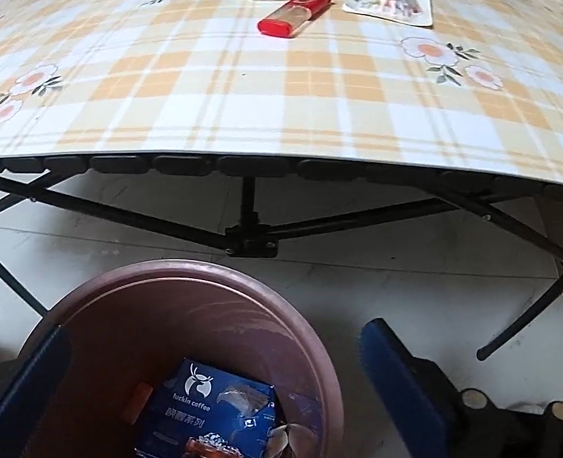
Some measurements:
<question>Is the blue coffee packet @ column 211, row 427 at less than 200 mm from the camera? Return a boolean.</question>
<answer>False</answer>
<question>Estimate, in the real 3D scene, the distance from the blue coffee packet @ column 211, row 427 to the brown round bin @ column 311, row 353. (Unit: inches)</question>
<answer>~8.3 in</answer>
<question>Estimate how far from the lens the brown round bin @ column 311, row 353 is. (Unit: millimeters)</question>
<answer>~243 mm</answer>
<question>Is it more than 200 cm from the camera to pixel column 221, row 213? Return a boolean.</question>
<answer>False</answer>
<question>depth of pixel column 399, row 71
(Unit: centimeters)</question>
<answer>~17.8 cm</answer>
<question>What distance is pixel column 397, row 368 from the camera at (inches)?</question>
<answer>~3.5 in</answer>
